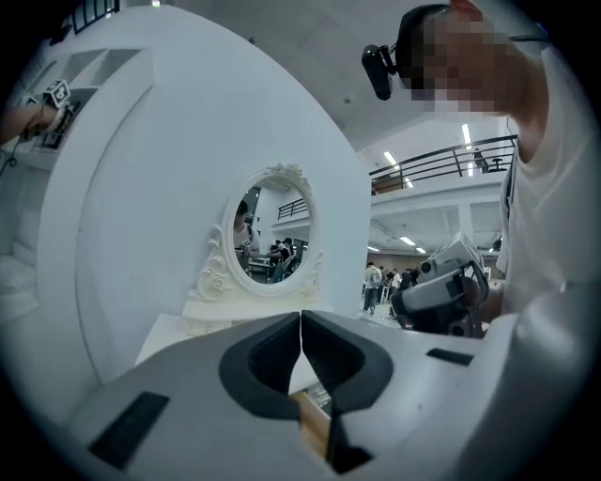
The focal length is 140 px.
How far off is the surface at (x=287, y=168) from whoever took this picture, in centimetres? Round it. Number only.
70
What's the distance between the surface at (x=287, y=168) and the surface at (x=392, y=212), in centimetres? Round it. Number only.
280
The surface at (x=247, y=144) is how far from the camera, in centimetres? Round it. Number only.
63
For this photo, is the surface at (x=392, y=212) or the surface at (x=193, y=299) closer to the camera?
surface at (x=193, y=299)
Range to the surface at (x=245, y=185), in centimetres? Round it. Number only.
61
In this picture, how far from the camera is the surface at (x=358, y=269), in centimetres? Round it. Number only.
113
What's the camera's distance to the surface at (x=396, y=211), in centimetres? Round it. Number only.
253
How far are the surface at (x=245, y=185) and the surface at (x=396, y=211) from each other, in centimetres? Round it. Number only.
298
